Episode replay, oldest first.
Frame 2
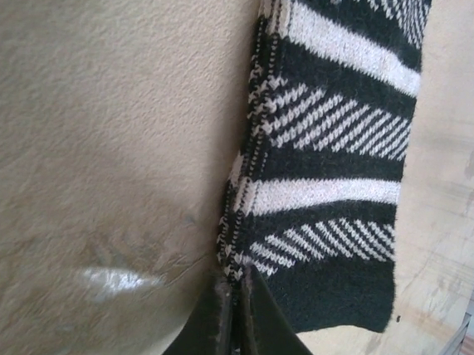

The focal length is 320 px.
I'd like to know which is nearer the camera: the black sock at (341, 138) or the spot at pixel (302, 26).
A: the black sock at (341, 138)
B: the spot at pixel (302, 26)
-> B
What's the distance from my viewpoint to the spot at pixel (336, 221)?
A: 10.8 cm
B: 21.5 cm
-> A
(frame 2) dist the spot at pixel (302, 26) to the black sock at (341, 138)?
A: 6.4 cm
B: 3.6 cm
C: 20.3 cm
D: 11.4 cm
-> B
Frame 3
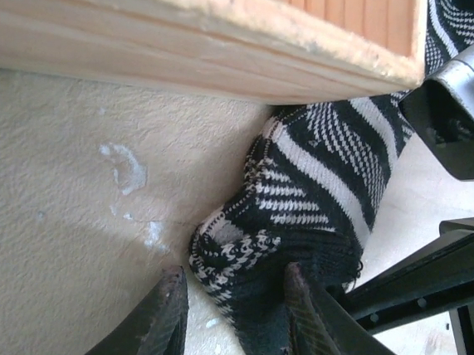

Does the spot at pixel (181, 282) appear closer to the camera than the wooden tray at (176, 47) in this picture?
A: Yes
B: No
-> B
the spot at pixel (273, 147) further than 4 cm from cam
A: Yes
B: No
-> A
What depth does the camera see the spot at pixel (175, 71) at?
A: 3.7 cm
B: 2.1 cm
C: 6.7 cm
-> C
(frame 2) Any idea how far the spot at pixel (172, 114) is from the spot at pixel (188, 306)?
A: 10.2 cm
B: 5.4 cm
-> B
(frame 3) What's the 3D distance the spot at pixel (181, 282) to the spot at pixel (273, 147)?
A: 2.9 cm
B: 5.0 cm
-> B
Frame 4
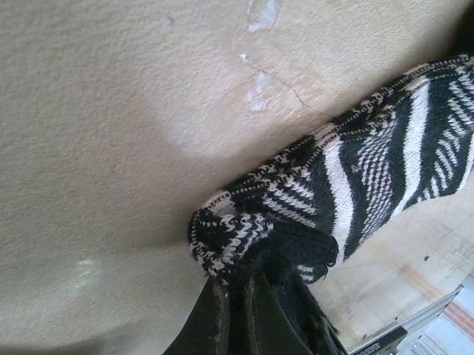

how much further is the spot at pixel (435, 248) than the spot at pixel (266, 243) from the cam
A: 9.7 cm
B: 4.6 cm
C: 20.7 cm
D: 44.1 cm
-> C
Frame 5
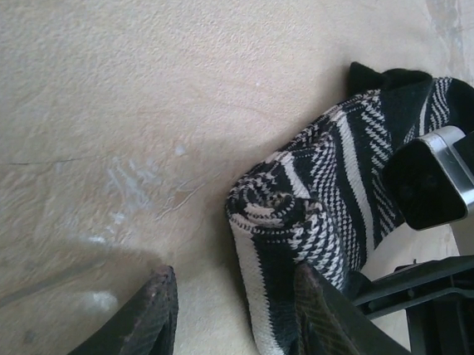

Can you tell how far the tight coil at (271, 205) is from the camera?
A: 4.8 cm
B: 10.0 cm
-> B
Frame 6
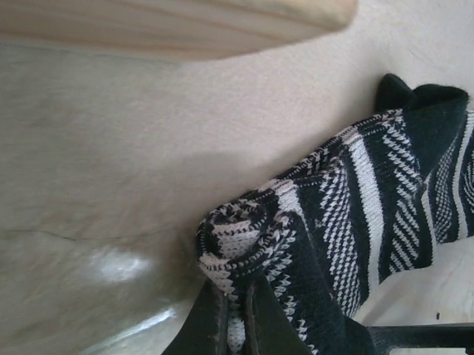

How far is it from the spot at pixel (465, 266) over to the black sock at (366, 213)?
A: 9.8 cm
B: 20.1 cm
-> B
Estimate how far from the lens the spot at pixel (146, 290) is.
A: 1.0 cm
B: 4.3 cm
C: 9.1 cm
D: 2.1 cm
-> C
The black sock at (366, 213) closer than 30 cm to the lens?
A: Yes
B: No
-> A
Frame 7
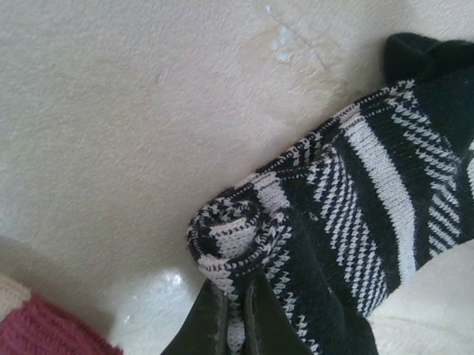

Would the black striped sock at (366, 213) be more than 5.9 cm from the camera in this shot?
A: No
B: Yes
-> B
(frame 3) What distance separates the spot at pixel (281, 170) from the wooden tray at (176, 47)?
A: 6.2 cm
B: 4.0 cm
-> A
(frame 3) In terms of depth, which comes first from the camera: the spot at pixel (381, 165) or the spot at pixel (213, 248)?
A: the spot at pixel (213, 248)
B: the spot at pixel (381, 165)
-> A
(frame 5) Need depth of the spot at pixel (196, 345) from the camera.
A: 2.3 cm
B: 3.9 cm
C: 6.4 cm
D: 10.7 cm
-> D
